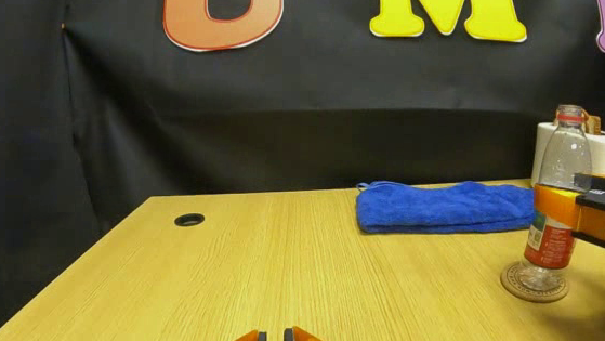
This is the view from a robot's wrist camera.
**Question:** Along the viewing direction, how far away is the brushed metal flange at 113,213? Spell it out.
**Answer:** Brushed metal flange not visible.

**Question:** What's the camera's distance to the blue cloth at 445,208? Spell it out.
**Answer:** Fifty-three centimetres.

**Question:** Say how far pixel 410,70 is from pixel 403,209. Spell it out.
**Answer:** Thirty-three centimetres.

